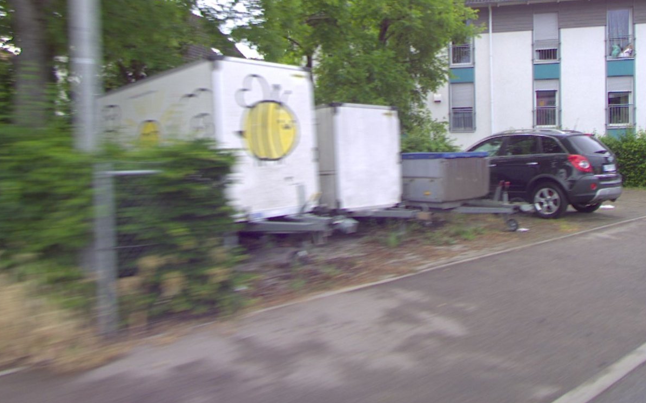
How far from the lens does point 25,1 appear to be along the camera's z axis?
7967 mm

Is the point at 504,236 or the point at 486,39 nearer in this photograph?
the point at 504,236

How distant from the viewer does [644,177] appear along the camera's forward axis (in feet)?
59.1

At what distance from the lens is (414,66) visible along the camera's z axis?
19.1m

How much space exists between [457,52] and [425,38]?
1226 centimetres

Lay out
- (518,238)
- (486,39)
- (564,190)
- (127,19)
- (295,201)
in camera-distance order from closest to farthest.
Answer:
(295,201) → (518,238) → (127,19) → (564,190) → (486,39)

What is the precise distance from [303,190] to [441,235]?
246 centimetres

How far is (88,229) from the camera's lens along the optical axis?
4.16 m

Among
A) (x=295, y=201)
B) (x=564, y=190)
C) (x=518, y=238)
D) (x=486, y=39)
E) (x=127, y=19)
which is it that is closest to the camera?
(x=295, y=201)

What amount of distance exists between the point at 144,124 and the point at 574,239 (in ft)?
20.9

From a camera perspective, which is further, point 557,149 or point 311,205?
point 557,149

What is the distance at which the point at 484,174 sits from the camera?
31.4 ft

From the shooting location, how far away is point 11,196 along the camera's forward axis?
4189mm

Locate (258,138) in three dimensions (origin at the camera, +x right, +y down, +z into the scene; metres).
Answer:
(-0.79, -0.75, 6.61)

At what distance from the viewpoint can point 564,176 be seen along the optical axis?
10033 millimetres

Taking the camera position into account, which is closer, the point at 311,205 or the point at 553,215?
the point at 311,205

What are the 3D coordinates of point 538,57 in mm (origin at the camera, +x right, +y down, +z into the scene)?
(9619, -6149, 23096)

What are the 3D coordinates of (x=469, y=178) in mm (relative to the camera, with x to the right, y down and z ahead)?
(2563, -395, 9250)

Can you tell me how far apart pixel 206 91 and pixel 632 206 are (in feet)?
34.1

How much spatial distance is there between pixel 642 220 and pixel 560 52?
17.1 meters

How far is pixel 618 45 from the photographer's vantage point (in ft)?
71.9

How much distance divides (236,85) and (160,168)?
245 cm

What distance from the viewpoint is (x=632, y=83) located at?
22113mm
